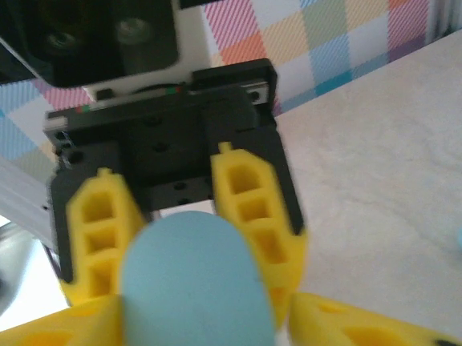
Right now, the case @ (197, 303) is 11 mm from the gripper tips.
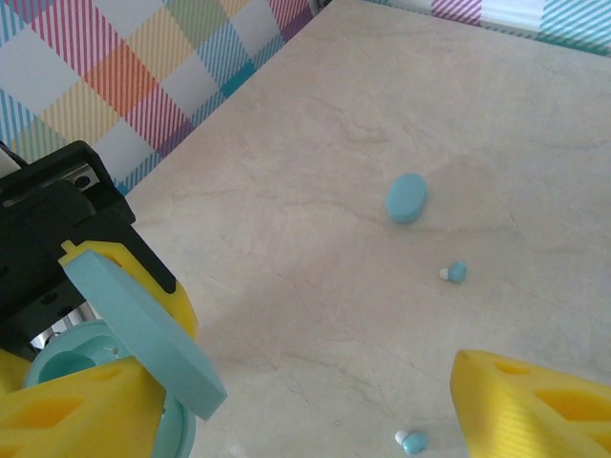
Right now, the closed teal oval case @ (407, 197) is 371 mm from the gripper tips.
